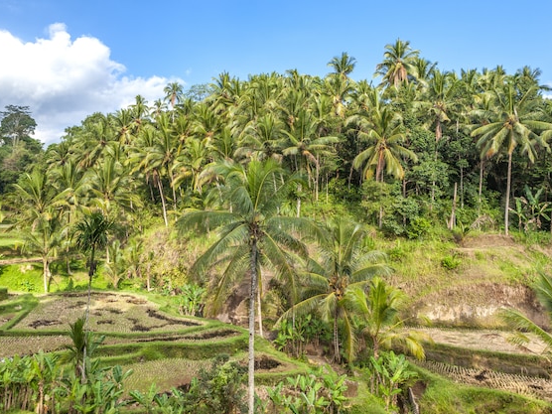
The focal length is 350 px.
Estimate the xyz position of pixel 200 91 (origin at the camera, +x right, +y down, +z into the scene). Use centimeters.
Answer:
(-1487, -2252, 6885)

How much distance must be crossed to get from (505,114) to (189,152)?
87.8ft

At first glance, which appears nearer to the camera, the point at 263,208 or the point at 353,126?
the point at 263,208

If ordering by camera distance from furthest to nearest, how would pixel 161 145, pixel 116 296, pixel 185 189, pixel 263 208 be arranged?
pixel 185 189 > pixel 161 145 > pixel 116 296 > pixel 263 208

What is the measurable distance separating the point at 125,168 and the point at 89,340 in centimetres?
3118

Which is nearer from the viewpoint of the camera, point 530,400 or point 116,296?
point 530,400

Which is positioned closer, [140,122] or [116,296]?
[116,296]

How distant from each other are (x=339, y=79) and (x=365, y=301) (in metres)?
29.7

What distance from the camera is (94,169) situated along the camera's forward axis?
4156cm

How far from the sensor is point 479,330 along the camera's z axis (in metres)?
23.7

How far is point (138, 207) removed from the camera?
39852mm

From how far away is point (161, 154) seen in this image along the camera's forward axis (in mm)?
35000

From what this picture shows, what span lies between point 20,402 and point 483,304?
85.4ft

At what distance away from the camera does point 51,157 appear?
5047cm

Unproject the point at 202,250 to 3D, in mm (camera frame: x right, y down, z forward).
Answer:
(-6468, 3811, 30751)

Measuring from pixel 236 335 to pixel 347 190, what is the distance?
20.9 metres

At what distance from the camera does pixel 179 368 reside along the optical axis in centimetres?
1605

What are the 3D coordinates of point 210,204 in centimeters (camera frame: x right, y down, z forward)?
(-590, -27, 3194)

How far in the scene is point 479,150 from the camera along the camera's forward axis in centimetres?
3204

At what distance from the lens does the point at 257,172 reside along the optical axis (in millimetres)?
12307

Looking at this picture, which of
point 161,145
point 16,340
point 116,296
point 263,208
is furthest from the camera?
point 161,145

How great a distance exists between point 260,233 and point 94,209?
28.3m

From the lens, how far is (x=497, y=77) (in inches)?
1586
